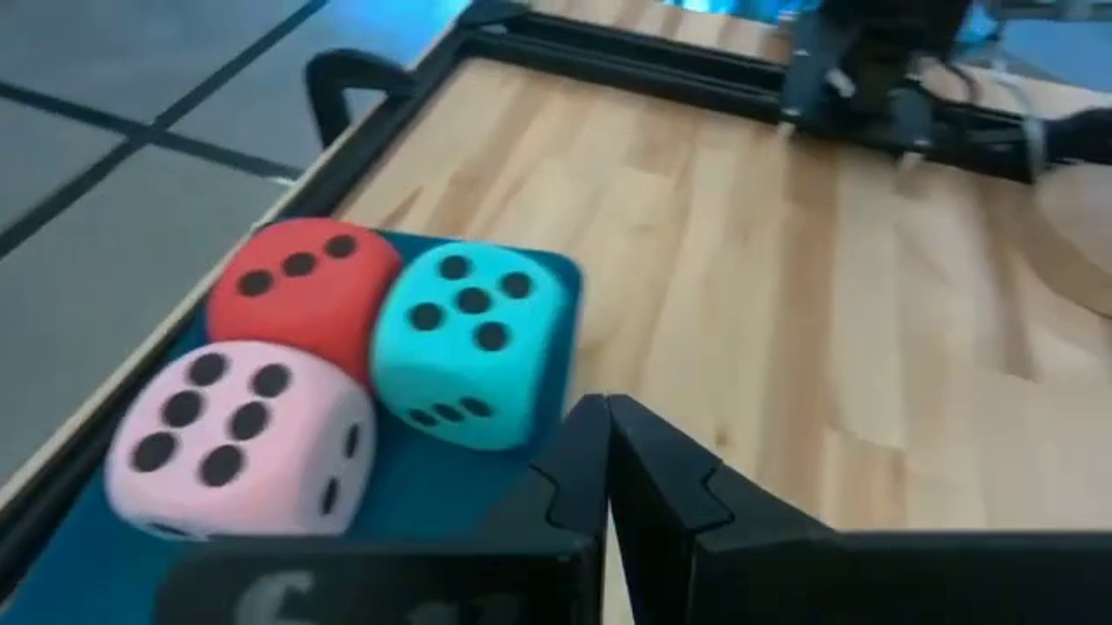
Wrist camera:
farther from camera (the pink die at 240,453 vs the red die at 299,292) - The red die
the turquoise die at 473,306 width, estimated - 7.9 centimetres
